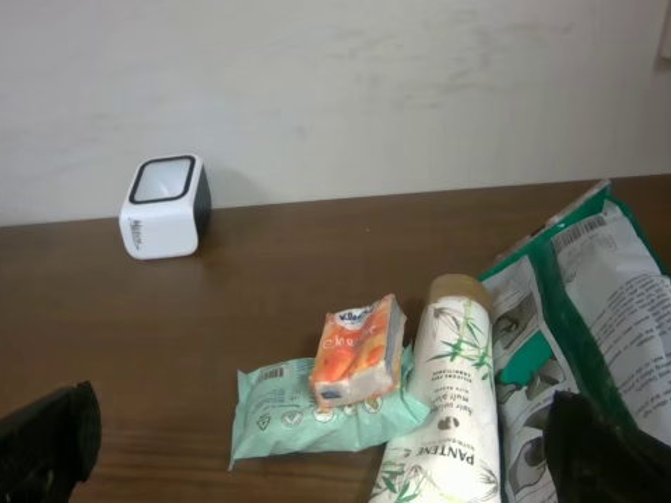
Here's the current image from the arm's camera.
What depth would a depth sensor at the camera report for pixel [555, 358]? Reply in plain English.

Pixel [555, 358] lies at roughly 25.9 cm from the camera.

need distance pixel [555, 358] to pixel [636, 254]
Reply in plain English.

The 3D distance between pixel [555, 358] and pixel [636, 254] comes to 7.1 cm.

Measure pixel [582, 34] to pixel [506, 207], straight line. Reply in plain English.

The real-world distance between pixel [582, 34] and pixel [506, 207] is approximately 20.3 cm.

Depth comparison between pixel [207, 343] and pixel [506, 207]: which is farther? Reply in plain English.

Between pixel [506, 207] and pixel [207, 343], the one that lies farther from the camera is pixel [506, 207].

depth from camera for pixel [23, 182]
Reply in plain English.

The camera sees pixel [23, 182] at a depth of 63.7 cm.

